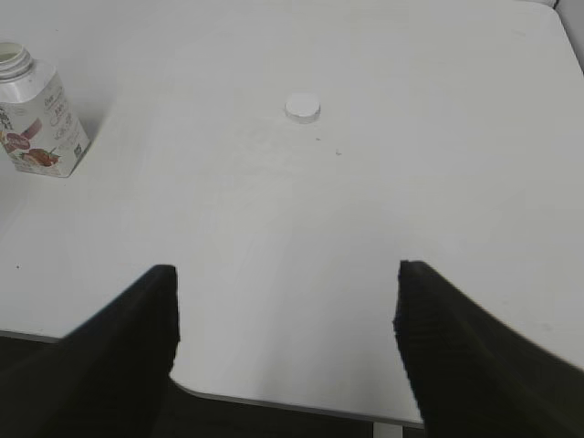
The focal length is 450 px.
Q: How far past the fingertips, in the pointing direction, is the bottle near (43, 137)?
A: Around 28.8 centimeters.
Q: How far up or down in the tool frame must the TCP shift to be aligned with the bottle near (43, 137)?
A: Down: 3.8 centimeters.
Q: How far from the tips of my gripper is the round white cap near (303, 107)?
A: Around 40.3 centimeters.
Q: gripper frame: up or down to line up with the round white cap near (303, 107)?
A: Down.
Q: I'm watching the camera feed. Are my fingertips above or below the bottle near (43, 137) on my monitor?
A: Below.
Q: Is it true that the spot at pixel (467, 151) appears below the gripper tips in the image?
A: No.
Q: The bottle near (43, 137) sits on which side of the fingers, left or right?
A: Left.
